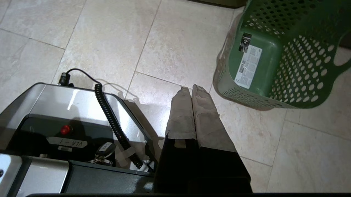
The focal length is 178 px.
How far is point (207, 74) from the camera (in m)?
0.778
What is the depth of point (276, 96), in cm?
69.6
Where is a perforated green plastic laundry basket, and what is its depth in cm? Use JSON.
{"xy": [288, 54], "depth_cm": 70.9}
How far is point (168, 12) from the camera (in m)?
0.817
